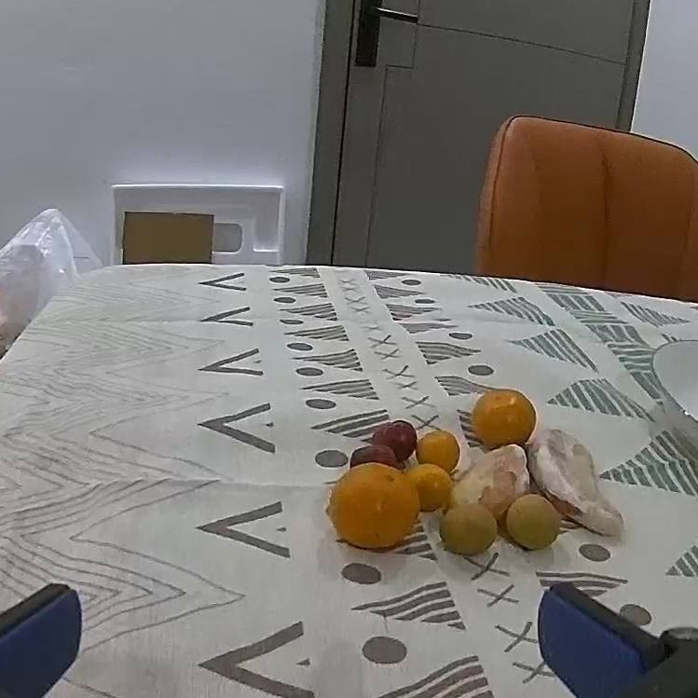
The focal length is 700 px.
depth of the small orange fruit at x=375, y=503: 0.31 m
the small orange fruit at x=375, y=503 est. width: 0.04 m
